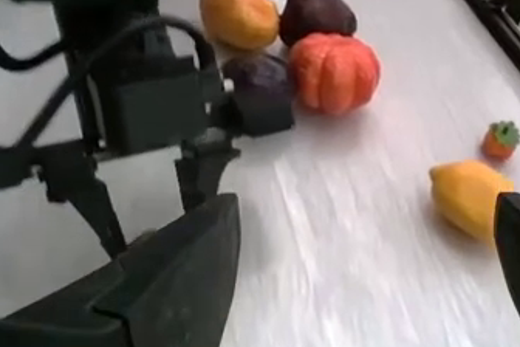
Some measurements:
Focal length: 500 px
[INFO] estimated width of the orange-red fruit located at <335, 64>: 76 mm.
[INFO] sensor-to-orange-red fruit located at <335, 64> distance: 432 mm.
